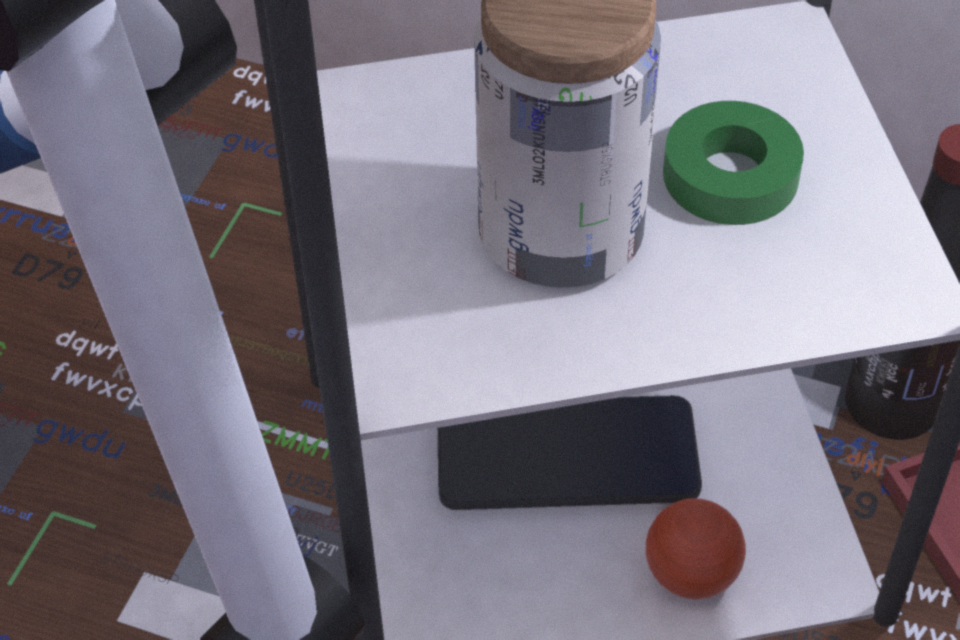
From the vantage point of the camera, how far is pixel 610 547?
1.019 metres

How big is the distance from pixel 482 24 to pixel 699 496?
0.418 m

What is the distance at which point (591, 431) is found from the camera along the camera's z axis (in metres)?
1.063

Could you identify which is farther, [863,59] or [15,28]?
[863,59]

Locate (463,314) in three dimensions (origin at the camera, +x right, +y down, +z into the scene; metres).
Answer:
(-0.008, -0.003, 0.799)

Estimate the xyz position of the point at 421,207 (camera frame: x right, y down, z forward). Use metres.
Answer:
(-0.029, -0.055, 0.843)

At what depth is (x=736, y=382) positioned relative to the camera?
1.096 metres

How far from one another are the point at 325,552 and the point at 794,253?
36.2cm

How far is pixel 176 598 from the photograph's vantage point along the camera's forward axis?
1008 mm

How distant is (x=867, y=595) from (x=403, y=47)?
660 mm

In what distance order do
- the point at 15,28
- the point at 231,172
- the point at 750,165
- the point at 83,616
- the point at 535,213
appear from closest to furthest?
the point at 15,28, the point at 535,213, the point at 750,165, the point at 83,616, the point at 231,172

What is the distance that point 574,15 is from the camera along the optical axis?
71.2 centimetres

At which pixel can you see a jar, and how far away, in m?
(564, 134), 0.723 m

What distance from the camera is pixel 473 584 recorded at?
3.297 ft

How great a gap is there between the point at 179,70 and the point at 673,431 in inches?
18.90

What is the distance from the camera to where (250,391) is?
1.103m

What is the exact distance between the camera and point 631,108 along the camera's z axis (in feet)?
2.380
